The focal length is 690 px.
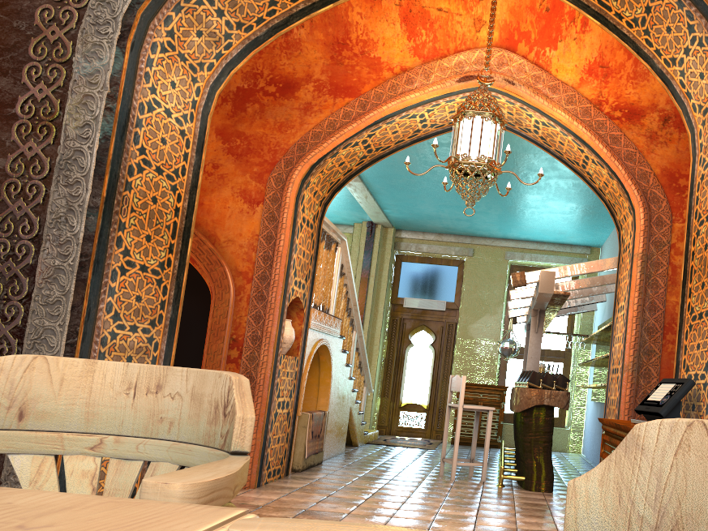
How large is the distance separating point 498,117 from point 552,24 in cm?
154

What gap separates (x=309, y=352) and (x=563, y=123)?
3.97m

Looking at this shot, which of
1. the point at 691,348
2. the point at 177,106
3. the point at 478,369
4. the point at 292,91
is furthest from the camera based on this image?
the point at 478,369

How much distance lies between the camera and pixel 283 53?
25.6 ft

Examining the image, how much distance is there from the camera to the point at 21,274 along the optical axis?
435cm

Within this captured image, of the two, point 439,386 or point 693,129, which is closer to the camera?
point 693,129

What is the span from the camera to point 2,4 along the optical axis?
470 cm

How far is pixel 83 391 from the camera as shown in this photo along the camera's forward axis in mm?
1694

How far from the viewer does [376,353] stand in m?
14.6

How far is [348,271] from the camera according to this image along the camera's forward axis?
10.4 m

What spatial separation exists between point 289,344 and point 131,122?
3711mm

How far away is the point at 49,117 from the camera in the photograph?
449 centimetres

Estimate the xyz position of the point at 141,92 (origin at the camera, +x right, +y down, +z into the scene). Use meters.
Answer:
(-1.26, -1.03, 4.68)

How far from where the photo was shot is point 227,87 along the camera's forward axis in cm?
792

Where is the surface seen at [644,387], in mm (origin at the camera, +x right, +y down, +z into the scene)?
(2882, 1210, 6421)

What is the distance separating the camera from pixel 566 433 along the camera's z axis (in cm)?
1376

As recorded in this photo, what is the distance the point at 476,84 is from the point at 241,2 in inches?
119

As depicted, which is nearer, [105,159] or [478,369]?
[105,159]

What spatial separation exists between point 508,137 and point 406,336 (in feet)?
23.1

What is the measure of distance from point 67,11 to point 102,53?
424 mm

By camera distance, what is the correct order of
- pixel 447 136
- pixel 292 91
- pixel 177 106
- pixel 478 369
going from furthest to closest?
pixel 478 369 → pixel 447 136 → pixel 292 91 → pixel 177 106

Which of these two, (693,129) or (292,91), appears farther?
(292,91)

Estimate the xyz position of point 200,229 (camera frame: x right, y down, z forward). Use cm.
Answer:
(-153, -35, 771)
